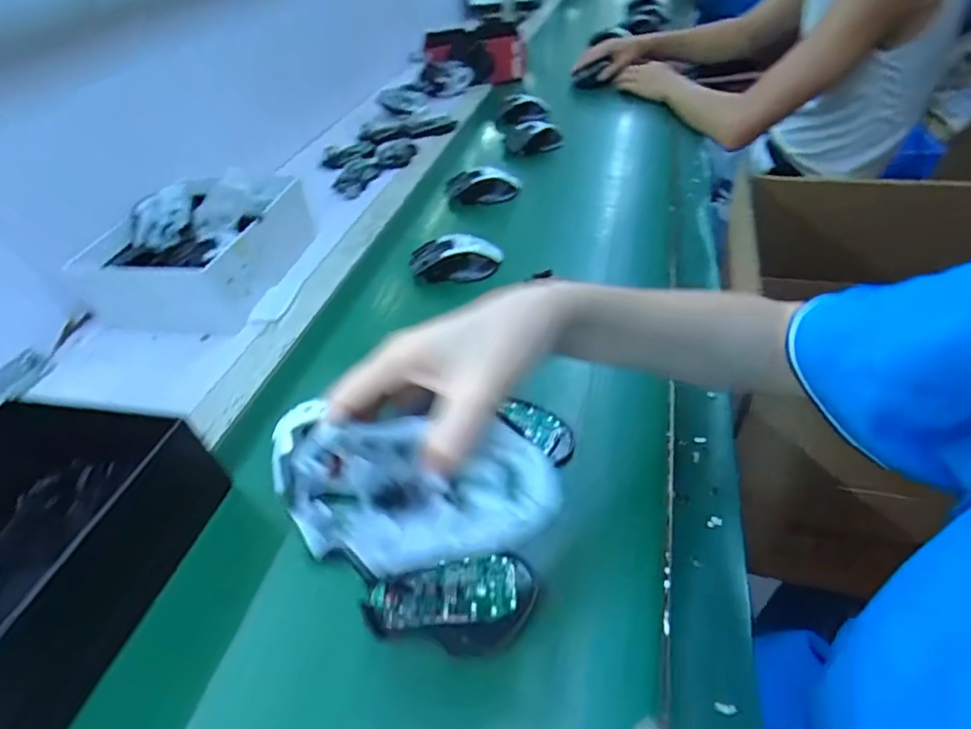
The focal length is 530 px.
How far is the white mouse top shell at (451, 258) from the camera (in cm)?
65.1
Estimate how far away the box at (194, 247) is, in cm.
68.3
